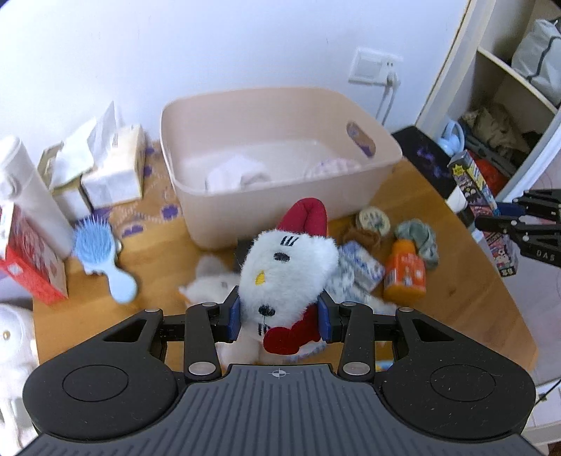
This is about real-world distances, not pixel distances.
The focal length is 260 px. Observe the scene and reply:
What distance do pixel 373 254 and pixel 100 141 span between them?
0.408 meters

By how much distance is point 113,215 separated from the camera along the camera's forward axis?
324 mm

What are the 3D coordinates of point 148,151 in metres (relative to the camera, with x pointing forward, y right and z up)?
(0.409, -0.232, 0.140)

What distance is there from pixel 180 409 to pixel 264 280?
0.265 ft

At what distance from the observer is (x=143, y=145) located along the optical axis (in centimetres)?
37.5

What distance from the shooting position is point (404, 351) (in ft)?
0.232

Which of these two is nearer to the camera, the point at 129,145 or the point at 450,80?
the point at 129,145

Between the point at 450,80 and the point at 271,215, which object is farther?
the point at 450,80

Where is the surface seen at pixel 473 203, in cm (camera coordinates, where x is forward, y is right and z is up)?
(21.3, 20.1, 2.8)

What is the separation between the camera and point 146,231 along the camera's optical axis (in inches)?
12.57

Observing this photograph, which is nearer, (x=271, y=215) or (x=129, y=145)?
(x=271, y=215)

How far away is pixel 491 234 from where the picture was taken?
0.666 ft

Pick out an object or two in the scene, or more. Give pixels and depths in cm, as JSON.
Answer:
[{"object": "pale blue hairbrush", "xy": [100, 253], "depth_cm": 26.5}, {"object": "white plush toy", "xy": [284, 270], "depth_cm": 12.4}, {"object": "beige bin", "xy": [281, 154], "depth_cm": 43.6}, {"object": "orange bottle", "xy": [405, 277], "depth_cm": 29.3}]

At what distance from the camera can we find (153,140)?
42.4 centimetres

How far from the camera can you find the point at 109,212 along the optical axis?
1.069ft

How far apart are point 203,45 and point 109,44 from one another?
151mm

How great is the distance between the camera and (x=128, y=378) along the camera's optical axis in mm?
51

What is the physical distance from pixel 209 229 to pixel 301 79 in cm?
38.6
